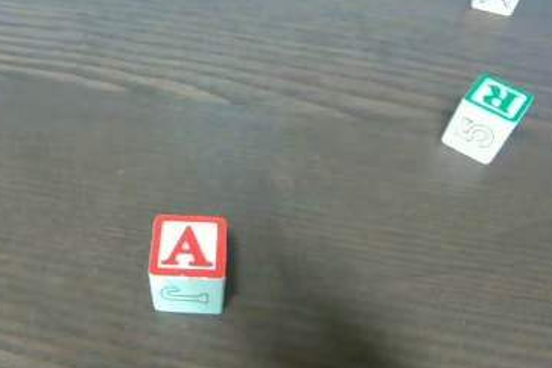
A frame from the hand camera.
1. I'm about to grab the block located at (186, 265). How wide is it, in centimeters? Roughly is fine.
3 cm
